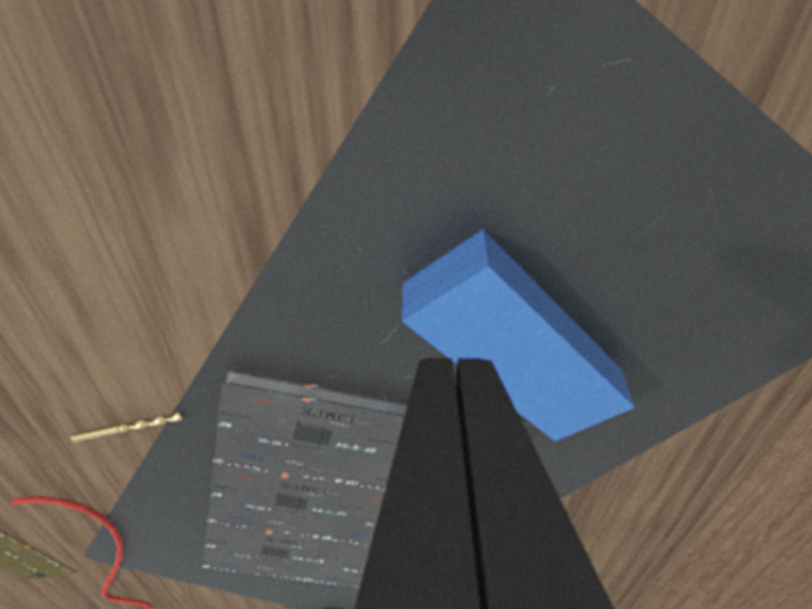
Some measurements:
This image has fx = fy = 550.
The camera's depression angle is 47°.
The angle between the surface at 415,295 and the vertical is 0°.
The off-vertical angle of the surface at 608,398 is 89°.
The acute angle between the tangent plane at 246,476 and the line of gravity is 90°.
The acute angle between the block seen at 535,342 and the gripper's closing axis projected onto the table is 47°.
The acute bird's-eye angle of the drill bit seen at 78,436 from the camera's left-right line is 19°.
